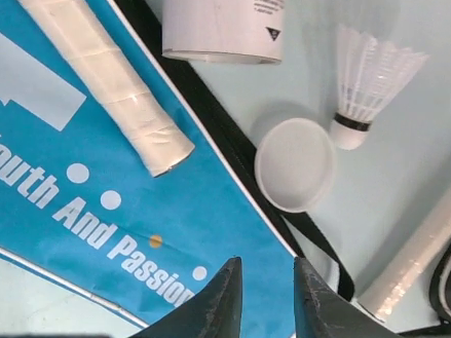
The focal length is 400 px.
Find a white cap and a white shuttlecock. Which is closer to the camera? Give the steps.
White cap: pixel (295, 157), depth ≈ 29.4 cm
White shuttlecock: pixel (375, 69), depth ≈ 24.6 cm
Comparison: 24.6 < 29.4
Answer: white shuttlecock
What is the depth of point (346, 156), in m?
0.31
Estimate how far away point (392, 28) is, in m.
0.29
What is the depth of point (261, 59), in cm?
21.6
